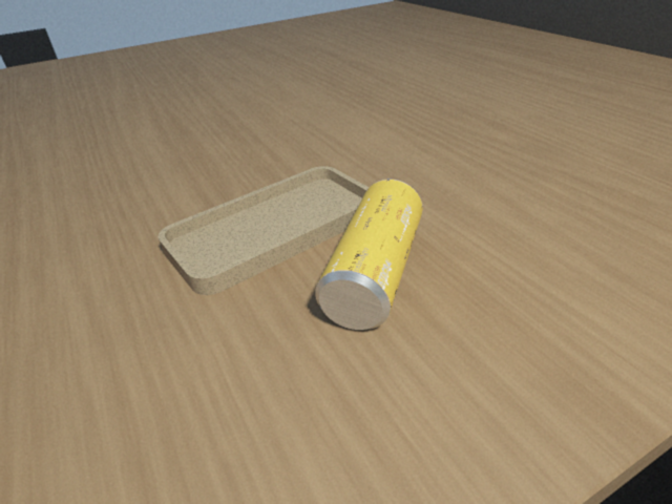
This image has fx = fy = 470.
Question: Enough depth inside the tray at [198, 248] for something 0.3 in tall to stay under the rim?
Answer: Yep

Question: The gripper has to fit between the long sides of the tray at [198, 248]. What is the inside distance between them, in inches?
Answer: Approximately 3.3 in

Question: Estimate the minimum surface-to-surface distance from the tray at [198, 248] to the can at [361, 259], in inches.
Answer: Approximately 0.3 in

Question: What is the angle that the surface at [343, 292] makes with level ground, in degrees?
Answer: Approximately 90°

